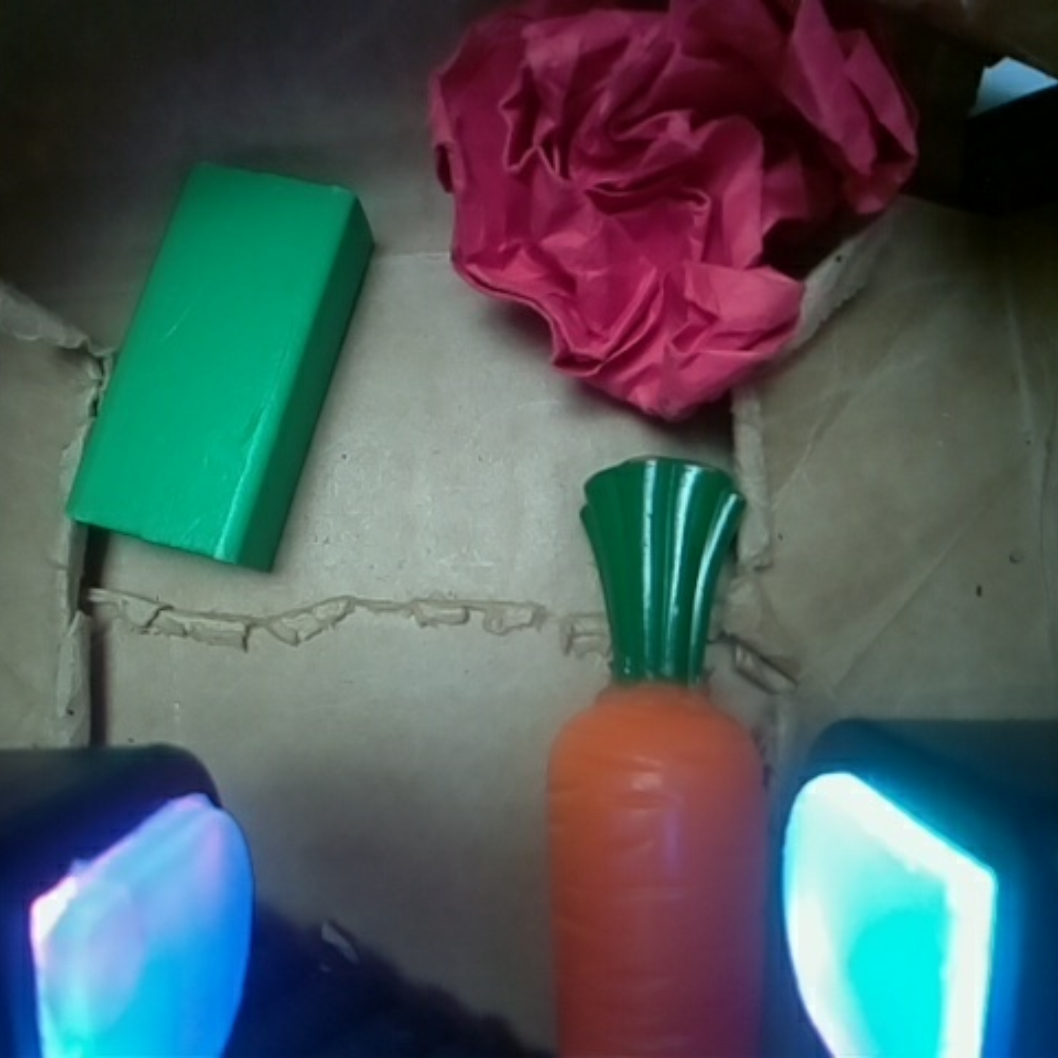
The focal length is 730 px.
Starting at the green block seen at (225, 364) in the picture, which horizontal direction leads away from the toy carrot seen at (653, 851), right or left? left
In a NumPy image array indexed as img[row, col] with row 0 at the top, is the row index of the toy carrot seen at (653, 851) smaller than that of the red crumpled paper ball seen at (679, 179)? no
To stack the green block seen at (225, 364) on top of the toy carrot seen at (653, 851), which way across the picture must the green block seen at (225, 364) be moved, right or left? right
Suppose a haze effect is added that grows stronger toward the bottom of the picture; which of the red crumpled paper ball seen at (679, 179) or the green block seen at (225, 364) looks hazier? the green block
